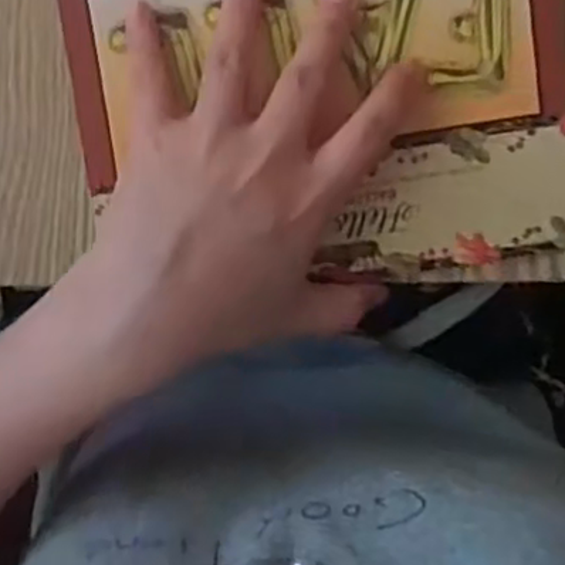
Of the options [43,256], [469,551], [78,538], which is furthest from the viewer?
[43,256]

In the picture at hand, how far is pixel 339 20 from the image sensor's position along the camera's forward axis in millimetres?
340

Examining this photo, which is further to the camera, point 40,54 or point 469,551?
point 40,54

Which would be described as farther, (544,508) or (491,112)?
(491,112)

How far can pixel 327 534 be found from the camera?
1.039 feet

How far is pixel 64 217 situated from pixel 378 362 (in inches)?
6.79

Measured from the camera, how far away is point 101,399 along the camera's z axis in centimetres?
31.6

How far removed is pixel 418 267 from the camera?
1.201 ft

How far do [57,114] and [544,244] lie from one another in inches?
8.02

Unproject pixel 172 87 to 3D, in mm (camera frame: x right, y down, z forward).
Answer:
(-42, -75, 341)

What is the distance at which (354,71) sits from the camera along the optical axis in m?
0.35

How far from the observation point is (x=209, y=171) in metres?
0.31

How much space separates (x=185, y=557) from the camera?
0.32 m

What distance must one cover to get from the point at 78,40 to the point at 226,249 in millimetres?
110

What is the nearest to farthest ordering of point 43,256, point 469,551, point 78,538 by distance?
1. point 469,551
2. point 78,538
3. point 43,256

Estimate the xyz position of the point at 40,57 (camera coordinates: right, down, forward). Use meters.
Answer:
(-0.096, -0.090, 0.351)

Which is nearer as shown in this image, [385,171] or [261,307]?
[261,307]

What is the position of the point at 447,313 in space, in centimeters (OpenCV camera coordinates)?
(8.8, 1.6, 49.1)

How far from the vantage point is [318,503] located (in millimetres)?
332

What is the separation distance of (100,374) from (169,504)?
0.07m

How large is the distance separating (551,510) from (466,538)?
33 millimetres

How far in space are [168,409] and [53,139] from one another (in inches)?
5.47

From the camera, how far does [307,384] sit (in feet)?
1.42
